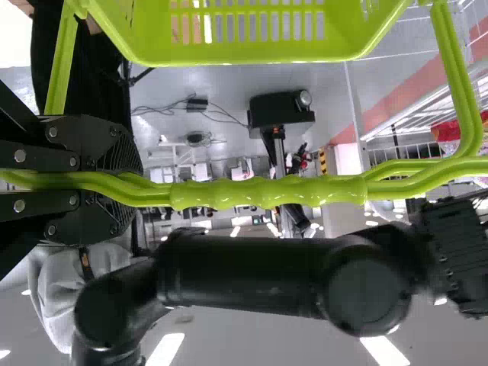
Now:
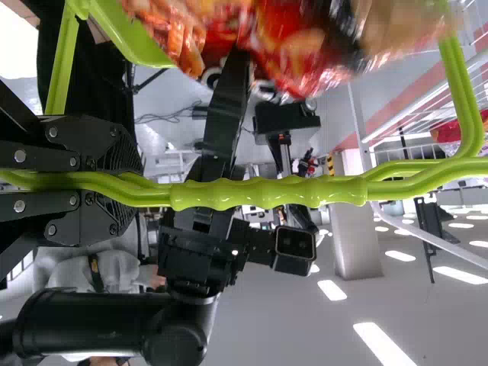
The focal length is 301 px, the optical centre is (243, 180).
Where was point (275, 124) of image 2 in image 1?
[270, 118]
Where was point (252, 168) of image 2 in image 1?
[244, 161]
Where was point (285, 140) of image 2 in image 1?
[279, 134]
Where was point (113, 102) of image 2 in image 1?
[109, 94]
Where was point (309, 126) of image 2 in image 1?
[303, 120]
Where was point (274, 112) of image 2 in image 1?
[269, 106]
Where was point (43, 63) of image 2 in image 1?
[38, 54]
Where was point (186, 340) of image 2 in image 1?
moved
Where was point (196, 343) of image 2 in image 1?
moved
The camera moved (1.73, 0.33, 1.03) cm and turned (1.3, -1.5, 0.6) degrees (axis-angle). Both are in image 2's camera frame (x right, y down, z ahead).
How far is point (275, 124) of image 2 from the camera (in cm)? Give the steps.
Match in image 1: (270, 118)
Lens distortion: small
Without the rotation = (270, 118) rotated by (-1.3, 1.5, -0.6) degrees = (277, 125)
Disparity in x = 277 - 275 = 2 px, too small to triangulate
Depth: about 267.8 cm
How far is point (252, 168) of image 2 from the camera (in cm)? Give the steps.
Match in image 1: (244, 161)
Lens distortion: small
Without the rotation = (244, 161) rotated by (-1.3, 1.5, -0.6) degrees = (252, 168)
Disparity in x = 252 - 252 = 0 px, too small to triangulate
Depth: about 599.8 cm
